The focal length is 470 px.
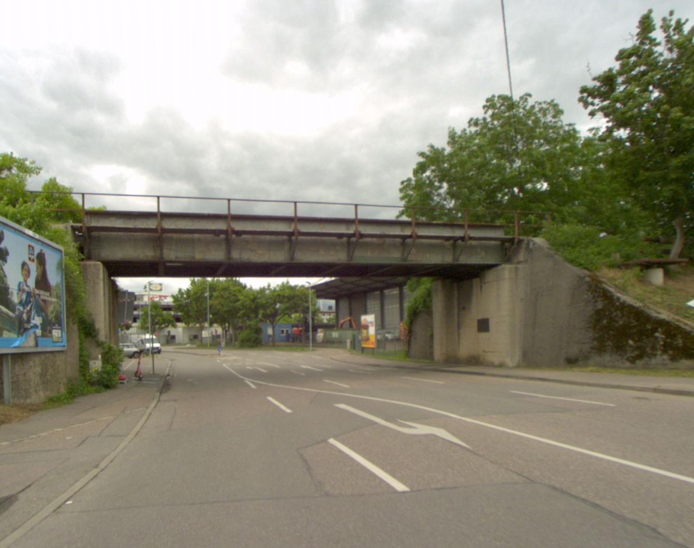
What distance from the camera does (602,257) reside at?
66.1 feet

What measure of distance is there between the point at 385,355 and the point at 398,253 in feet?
52.8

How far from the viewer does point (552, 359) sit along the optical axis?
19231mm

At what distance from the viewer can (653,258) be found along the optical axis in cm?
2031

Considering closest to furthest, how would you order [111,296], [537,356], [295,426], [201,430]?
[201,430] → [295,426] → [111,296] → [537,356]

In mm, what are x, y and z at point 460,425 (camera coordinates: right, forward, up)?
(2134, 9079, -2934)

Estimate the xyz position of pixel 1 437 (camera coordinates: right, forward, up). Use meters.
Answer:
(-6.28, 7.53, -2.90)

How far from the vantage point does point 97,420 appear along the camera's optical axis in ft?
31.2

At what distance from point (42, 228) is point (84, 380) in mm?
4785

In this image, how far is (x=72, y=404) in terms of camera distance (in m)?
11.3

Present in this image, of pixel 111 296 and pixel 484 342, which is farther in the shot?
pixel 484 342

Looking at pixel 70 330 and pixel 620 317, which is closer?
pixel 70 330

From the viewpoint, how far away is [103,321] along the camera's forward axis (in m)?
14.8

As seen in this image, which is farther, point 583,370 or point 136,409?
point 583,370

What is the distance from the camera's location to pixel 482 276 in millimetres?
24098

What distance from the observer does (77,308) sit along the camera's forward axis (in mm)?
12285

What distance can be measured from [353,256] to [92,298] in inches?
392

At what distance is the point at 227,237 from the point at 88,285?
5108 mm

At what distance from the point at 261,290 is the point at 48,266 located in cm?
5141

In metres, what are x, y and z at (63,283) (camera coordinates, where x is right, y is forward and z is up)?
(-7.96, 12.41, -0.24)

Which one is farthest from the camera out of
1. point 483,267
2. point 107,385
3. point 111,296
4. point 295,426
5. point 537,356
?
point 483,267

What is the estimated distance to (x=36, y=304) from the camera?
34.3 ft

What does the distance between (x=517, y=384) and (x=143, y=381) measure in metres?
14.3
